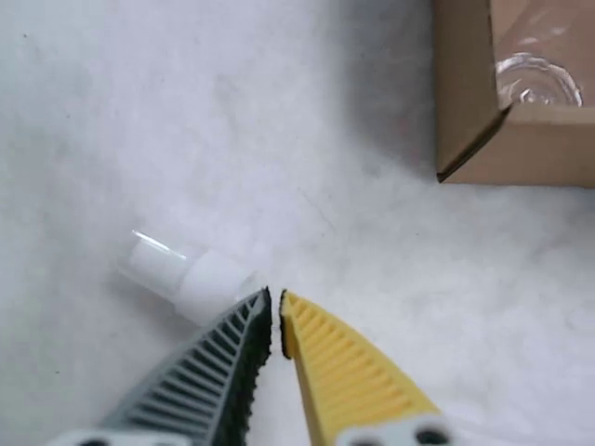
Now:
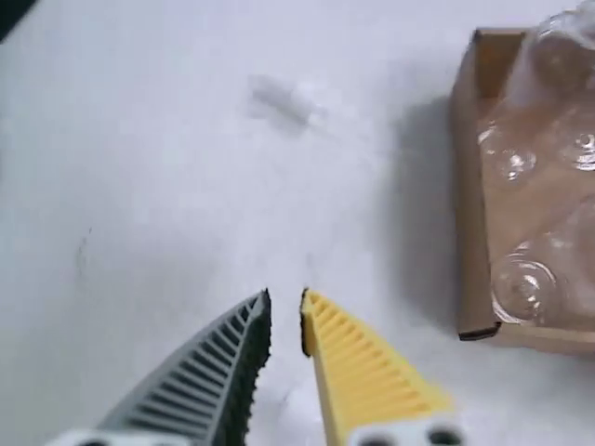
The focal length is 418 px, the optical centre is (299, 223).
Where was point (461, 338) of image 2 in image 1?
[441, 179]
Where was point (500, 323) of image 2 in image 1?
[509, 109]
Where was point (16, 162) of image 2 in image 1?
out of view
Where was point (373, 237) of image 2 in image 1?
[313, 53]
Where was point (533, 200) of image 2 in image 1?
out of view
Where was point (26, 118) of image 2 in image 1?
out of view
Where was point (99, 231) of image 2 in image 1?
out of view
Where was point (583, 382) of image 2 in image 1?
out of view
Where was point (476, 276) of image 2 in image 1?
[465, 63]
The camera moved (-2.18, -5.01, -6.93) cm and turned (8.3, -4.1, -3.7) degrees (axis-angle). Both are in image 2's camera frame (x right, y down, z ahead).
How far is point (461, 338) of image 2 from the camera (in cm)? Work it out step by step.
In image 1: (441, 179)
Lens distortion: small
With the camera's turn undone = (441, 179) rotated by (-8.3, 4.1, 3.7) degrees = (475, 250)
Parallax in y = 250 - 338 = -88 px
Pixels from centre = 250 - 223 = 27 px
Depth = (focal length · move down - pixels from centre · move ahead) / parallax = (418 · (-5.01) - 27 · (-6.93)) / (-88) = (-2094.18 - (-187.11)) / (-88) = -1907.07 / (-88) = 21.7 cm
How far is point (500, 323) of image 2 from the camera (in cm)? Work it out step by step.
In image 1: (509, 109)
Lens distortion: small
With the camera's turn undone = (509, 109) rotated by (-8.3, 4.1, 3.7) degrees = (547, 184)
Parallax in y = 184 - 323 = -139 px
Pixels from centre = 184 - 223 = -39 px
Depth = (focal length · move down - pixels from centre · move ahead) / parallax = (418 · (-5.01) - (-39) · (-6.93)) / (-139) = (-2094.18 - 270.27) / (-139) = -2364.45 / (-139) = 17.0 cm
